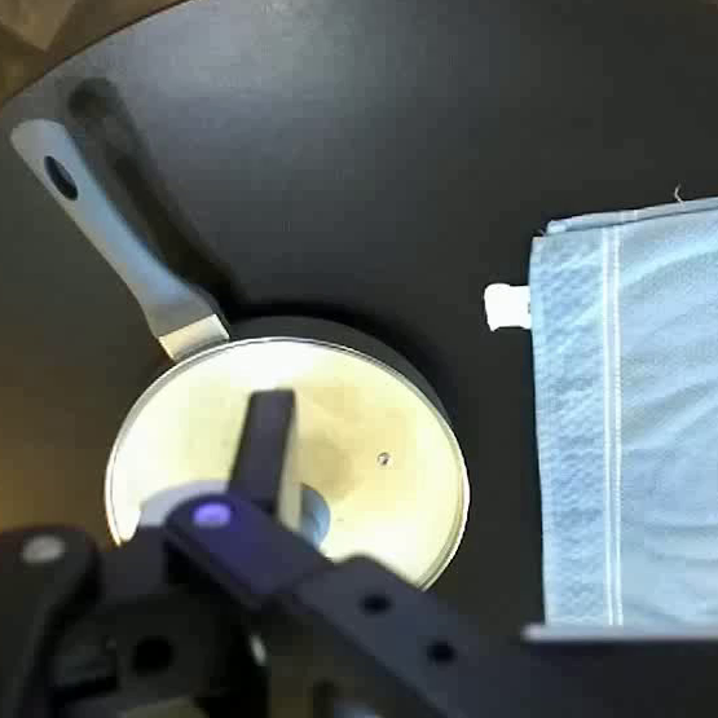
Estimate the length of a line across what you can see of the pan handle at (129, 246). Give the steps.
Real size: about 19.1 cm
Opposite edges: (34, 119), (204, 347)
Size in pixels = sqrt((204 - 34)^2 + (347 - 119)^2) = 284 px
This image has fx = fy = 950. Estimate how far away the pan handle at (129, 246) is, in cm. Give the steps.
Distance from the camera = focal length * real size / size in pixels = 950 * 19.1 / 284 = 63.9 cm
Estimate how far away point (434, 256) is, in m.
0.70
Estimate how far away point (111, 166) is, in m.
0.67
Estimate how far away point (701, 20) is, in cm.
63.2
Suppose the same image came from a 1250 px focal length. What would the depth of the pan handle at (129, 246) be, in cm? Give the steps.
Distance from the camera = focal length * real size / size in pixels = 1250 * 19.1 / 284 = 84.1 cm
